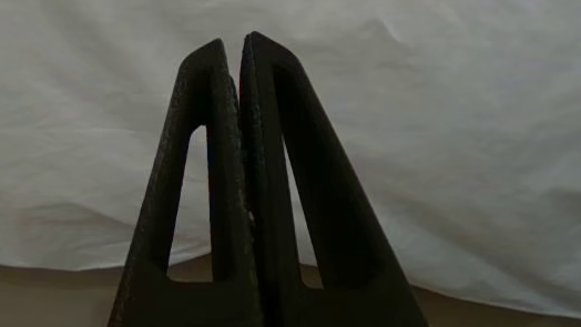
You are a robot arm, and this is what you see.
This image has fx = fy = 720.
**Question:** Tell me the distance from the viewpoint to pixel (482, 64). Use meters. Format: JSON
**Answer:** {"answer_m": 0.424}

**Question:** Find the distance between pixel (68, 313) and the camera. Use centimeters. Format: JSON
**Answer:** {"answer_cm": 77.4}

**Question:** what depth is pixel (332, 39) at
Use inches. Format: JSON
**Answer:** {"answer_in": 16.3}

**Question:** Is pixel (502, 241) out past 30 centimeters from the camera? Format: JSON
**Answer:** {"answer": true}

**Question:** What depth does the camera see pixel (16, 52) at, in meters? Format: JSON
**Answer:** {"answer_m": 0.406}

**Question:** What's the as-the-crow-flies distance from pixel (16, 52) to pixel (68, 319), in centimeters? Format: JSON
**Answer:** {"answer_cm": 43.9}

